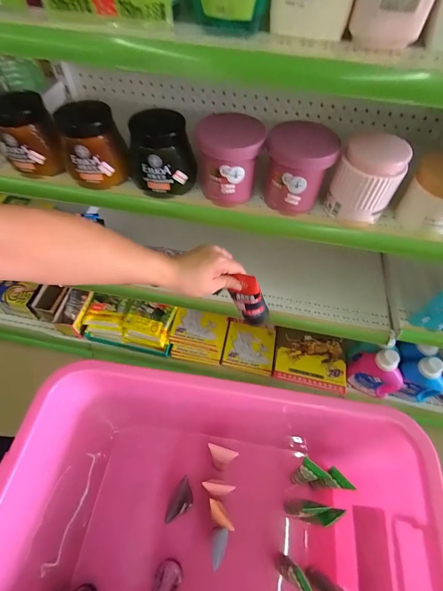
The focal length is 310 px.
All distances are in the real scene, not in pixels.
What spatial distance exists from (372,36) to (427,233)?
0.303 metres

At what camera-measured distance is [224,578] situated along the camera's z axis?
54.6cm

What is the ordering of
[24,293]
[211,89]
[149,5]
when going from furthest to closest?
[24,293] → [211,89] → [149,5]

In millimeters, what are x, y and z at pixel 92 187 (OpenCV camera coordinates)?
(-235, -197, 559)

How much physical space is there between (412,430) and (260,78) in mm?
478

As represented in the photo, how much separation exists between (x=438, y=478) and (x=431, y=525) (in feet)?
0.174

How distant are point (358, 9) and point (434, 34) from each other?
0.084 meters

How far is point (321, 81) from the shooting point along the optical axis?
0.341 meters

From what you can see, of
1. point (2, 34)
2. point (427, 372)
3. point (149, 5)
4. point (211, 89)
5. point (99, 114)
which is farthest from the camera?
point (427, 372)

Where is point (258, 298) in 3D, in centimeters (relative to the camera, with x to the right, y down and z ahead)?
(5.9, 0.5, 49.2)

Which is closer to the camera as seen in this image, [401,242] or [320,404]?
[320,404]

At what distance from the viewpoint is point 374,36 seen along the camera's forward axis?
331mm

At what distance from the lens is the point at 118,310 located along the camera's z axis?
1.099 m

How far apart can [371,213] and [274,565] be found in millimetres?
648

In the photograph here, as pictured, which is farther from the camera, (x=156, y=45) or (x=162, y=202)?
(x=162, y=202)

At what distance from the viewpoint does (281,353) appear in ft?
3.478

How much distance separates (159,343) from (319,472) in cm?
66.9

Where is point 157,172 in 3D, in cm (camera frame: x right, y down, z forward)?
(-10.8, -20.6, 51.3)

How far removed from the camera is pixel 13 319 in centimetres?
112.3

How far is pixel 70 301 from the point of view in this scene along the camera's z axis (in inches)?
42.92

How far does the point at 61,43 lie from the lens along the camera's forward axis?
377 mm

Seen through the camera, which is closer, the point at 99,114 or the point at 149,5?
the point at 149,5

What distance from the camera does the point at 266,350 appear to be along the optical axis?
1.073 metres
